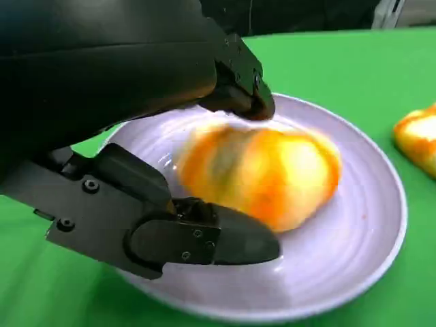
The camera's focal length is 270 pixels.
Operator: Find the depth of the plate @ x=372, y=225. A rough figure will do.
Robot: I'd say 16cm.
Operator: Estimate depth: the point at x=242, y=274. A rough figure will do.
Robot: 15cm, roughly.
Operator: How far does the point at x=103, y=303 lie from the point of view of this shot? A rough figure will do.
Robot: Around 14cm.
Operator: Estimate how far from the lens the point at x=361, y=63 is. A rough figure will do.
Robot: The point at x=361, y=63 sits about 38cm away.
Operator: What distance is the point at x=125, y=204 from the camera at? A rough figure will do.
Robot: The point at x=125, y=204 sits about 8cm away.
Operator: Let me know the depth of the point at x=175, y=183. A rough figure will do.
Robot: About 20cm.
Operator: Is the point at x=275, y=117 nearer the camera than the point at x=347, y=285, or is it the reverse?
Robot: It looks like the point at x=347, y=285 is nearer.
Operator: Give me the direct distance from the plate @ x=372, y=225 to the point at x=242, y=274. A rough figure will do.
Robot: roughly 8cm
